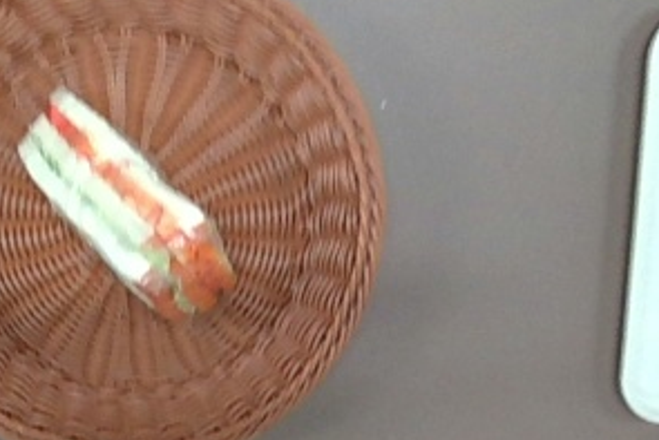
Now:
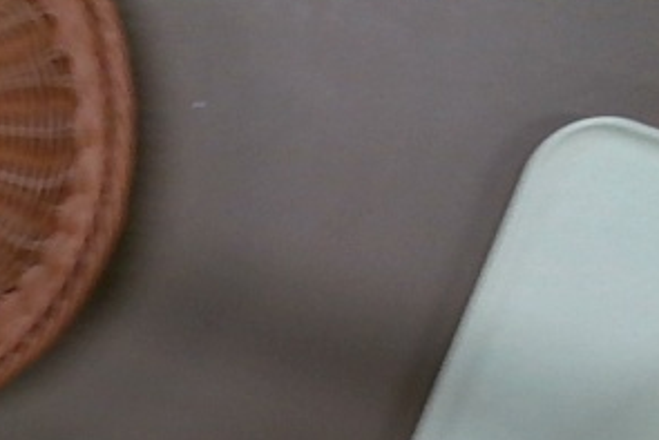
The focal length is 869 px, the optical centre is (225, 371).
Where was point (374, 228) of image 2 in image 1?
[547, 147]
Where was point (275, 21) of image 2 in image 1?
[426, 19]
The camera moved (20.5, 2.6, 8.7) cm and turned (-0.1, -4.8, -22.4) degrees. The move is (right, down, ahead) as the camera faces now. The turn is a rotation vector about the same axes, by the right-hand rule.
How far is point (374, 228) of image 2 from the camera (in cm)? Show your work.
Same point in image 1: (547, 147)
Lens distortion: small
Corrected for the turn = (547, 147) rotated by (0.1, 4.8, 22.4) degrees = (696, 296)
Shift in x = 696 - 374 = 322 px
Pixels from centre = 696 - 225 = 471 px
Depth = (focal length × move right - pixels from centre × move ahead) / shift = (869 × 20.5 - 471 × 8.7) / 322 = (17814.5 - 4097.7) / 322 = 13716.8 / 322 = 42.6 cm
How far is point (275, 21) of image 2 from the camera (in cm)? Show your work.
Same point in image 1: (426, 19)
Lens distortion: small
Corrected for the turn = (426, 19) rotated by (0.1, 4.8, 22.4) degrees = (627, 127)
Shift in x = 627 - 275 = 352 px
Pixels from centre = 627 - 225 = 402 px
Depth = (focal length × move right - pixels from centre × move ahead) / shift = (869 × 20.5 - 402 × 8.7) / 352 = (17814.5 - 3497.4) / 352 = 14317.1 / 352 = 40.7 cm
